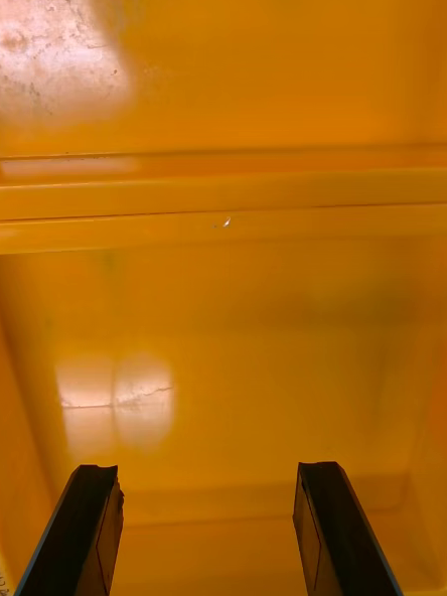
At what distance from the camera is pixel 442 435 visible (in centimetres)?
29.5

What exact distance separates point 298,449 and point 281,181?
23.0cm

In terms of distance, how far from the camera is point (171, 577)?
0.312m

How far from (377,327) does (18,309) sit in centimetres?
24.0

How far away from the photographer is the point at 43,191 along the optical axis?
0.533ft

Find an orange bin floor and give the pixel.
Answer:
[222,360]

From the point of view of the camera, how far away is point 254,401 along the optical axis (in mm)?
295

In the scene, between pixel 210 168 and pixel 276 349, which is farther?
pixel 276 349

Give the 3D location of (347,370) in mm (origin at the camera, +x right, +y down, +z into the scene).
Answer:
(90, 53, 289)

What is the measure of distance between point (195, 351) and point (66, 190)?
0.145 meters

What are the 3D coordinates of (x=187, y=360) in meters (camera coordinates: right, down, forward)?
(-0.025, 0.044, 0.276)

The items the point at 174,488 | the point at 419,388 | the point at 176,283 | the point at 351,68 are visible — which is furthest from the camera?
the point at 174,488

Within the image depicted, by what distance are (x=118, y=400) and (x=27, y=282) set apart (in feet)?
0.345

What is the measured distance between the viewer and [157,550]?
12.94 inches

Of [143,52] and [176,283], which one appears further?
[176,283]

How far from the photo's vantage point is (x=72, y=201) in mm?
165

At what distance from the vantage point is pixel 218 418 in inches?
11.78

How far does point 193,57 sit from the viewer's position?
0.655 ft
